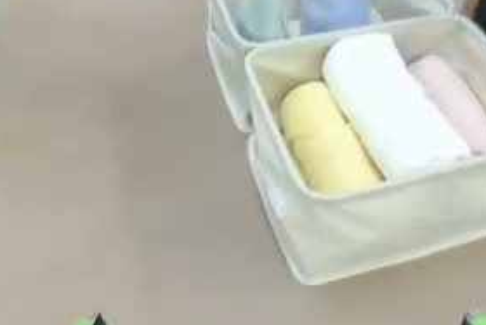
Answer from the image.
The white towel at <405, 132> lies at roughly 616 millimeters from the camera.
From the white towel at <405, 132> to the yellow towel at <335, 164> it is 85 millimeters.
The white towel at <405, 132> is approximately 82 millimeters in width.
The yellow towel at <335, 164> lies at roughly 661 millimeters from the camera.
